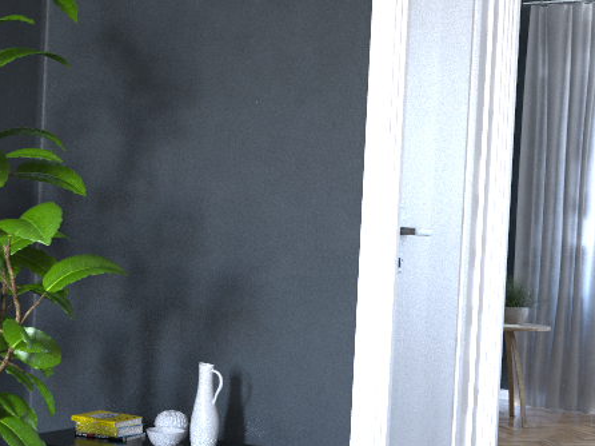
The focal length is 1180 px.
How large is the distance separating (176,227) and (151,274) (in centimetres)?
19

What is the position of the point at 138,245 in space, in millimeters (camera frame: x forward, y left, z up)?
(4130, 555, -78)

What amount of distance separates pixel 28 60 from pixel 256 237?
44.6 inches

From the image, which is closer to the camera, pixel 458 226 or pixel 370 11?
pixel 370 11

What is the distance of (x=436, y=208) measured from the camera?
4.09 metres

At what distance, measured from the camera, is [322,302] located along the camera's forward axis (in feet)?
12.3

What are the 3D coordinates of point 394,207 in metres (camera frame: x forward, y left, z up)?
(3.62, -0.30, 0.05)

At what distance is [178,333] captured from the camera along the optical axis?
13.2 ft

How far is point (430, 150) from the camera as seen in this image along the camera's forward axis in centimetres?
403

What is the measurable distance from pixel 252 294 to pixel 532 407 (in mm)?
4668

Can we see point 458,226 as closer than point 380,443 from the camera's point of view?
No

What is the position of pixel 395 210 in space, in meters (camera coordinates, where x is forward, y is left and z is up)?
(3.62, -0.30, 0.04)

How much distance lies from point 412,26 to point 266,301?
1009mm

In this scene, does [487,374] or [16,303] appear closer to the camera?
[16,303]

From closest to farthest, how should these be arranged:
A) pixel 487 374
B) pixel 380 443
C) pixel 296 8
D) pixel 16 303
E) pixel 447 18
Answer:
pixel 16 303, pixel 380 443, pixel 296 8, pixel 447 18, pixel 487 374

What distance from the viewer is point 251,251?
12.8 feet

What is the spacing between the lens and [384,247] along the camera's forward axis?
3.62 m

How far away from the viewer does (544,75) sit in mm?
8192

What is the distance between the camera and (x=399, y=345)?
385 centimetres

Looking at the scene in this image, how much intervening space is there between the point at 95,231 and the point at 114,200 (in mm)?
137

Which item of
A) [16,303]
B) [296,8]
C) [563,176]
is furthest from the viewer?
[563,176]

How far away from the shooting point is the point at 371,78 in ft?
12.0

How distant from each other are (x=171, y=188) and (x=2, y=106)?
0.69 meters
